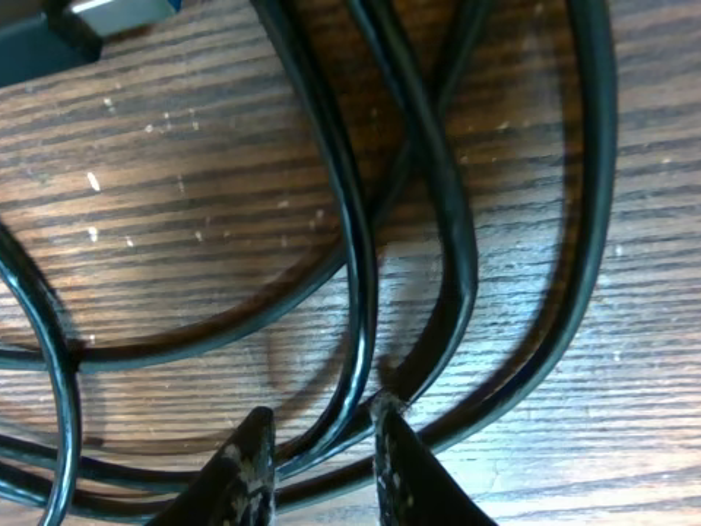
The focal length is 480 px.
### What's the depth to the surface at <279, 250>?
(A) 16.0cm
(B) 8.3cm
(B) 8.3cm

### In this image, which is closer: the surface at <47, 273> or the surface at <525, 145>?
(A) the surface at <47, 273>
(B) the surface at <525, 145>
(B) the surface at <525, 145>

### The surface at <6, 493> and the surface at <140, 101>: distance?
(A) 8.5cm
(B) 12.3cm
(B) 12.3cm

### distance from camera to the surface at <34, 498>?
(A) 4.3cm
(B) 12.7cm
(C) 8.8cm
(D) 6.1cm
(B) 12.7cm

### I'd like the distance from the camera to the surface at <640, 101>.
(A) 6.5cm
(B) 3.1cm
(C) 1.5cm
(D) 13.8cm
(A) 6.5cm

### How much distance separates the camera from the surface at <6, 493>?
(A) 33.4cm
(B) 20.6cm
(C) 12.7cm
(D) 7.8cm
(C) 12.7cm

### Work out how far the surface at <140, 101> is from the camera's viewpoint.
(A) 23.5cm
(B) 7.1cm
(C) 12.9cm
(B) 7.1cm

